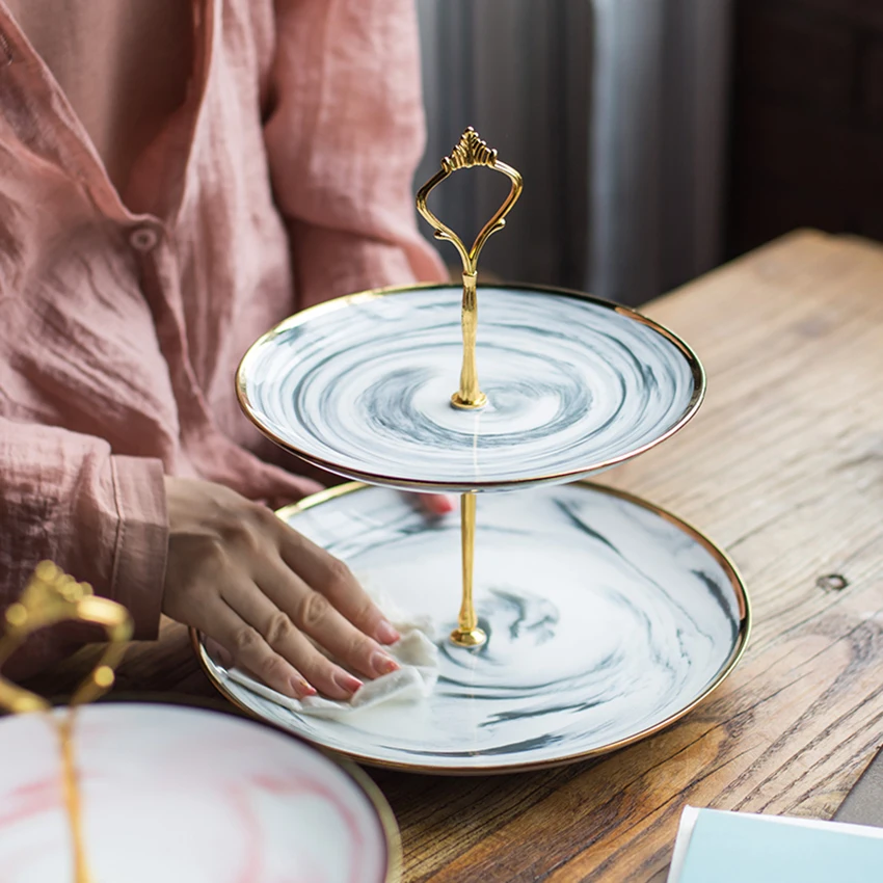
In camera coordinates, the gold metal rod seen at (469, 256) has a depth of 842 millimeters.
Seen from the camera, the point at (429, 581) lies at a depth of 943 millimeters.
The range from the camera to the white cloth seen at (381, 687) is 852 millimeters.
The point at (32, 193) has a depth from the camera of 961 millimeters.
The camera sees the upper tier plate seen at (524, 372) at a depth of 856 millimeters.
